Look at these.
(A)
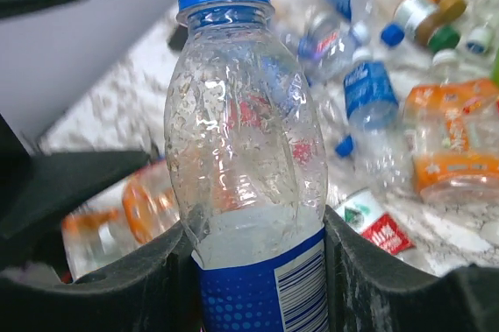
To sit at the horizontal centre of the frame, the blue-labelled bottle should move left.
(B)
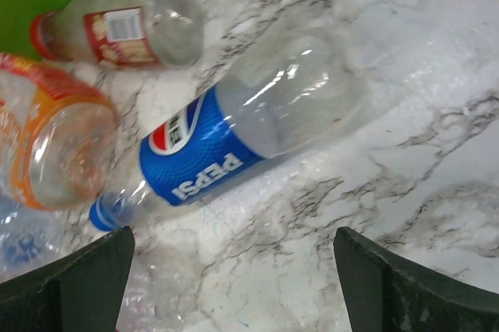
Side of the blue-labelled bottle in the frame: left.
